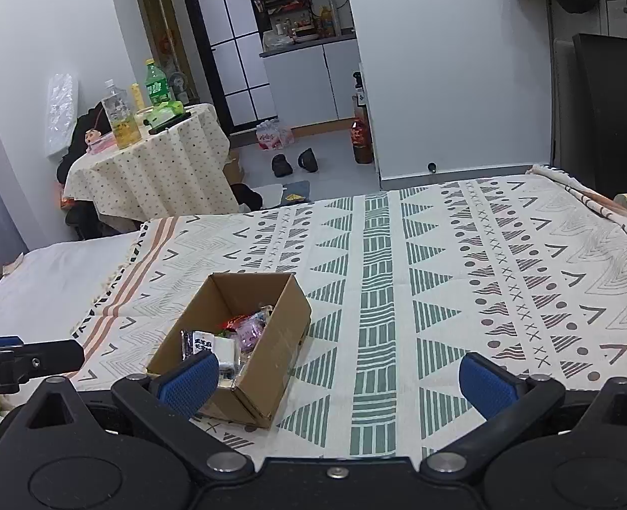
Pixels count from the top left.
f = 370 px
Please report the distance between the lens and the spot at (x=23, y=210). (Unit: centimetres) 149.4cm.
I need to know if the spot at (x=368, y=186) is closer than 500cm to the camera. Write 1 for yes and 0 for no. 1
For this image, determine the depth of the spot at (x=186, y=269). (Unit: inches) 32.9in.
